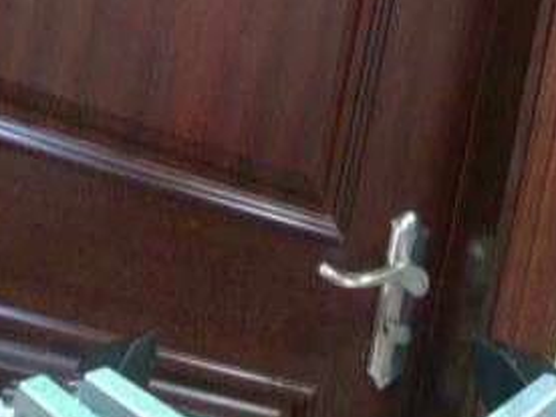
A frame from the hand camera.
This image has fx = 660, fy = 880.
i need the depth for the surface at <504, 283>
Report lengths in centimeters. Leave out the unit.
63.0
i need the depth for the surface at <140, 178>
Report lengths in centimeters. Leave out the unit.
66.7
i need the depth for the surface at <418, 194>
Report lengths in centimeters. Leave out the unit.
72.1
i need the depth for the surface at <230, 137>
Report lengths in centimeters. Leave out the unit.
68.0
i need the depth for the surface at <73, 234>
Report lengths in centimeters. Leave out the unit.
66.2
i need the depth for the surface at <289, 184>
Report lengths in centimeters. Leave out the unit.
69.5
